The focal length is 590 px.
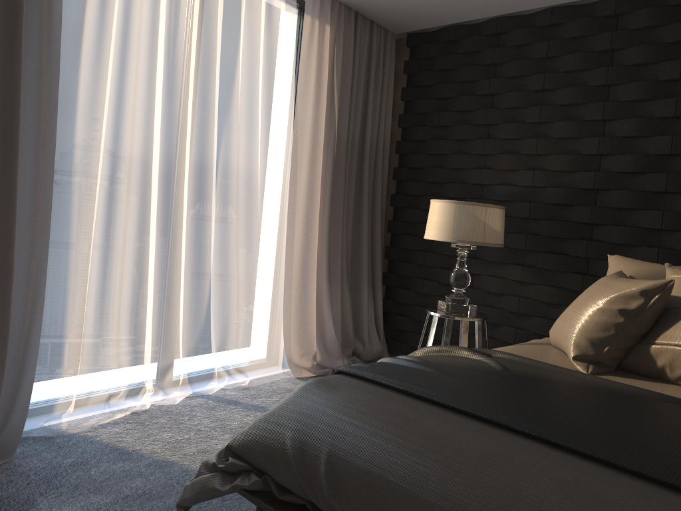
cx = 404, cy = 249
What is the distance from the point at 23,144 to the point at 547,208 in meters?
2.70

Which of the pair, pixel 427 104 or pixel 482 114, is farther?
pixel 427 104

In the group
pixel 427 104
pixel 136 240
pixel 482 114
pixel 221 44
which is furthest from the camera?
pixel 427 104

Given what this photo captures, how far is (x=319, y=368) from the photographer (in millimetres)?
3975

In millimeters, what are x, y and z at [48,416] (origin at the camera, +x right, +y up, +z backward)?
(-1608, -750, -2637)

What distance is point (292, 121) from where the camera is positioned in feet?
12.1

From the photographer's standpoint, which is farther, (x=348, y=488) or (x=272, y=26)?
(x=272, y=26)

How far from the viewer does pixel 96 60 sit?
2.61m

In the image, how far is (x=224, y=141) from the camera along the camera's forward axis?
10.8 feet

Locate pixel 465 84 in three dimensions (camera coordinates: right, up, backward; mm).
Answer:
(422, 1141, -4036)

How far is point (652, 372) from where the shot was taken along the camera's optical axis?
213 centimetres

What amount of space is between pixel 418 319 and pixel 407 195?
0.92 meters

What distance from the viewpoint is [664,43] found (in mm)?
3141

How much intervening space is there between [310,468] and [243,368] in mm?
2171

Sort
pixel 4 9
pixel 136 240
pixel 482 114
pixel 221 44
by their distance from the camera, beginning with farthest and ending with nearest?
1. pixel 482 114
2. pixel 221 44
3. pixel 136 240
4. pixel 4 9

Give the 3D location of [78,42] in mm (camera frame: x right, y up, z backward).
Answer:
(-1420, 901, -2550)

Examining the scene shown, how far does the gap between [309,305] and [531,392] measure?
7.68 ft

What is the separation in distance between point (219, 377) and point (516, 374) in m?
2.14

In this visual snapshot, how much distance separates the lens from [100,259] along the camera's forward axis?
2781 mm

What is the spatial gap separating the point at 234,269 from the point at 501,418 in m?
2.27

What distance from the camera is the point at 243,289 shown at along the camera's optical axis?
3529mm

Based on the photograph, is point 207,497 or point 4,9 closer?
point 207,497

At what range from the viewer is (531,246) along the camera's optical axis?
3.62 metres
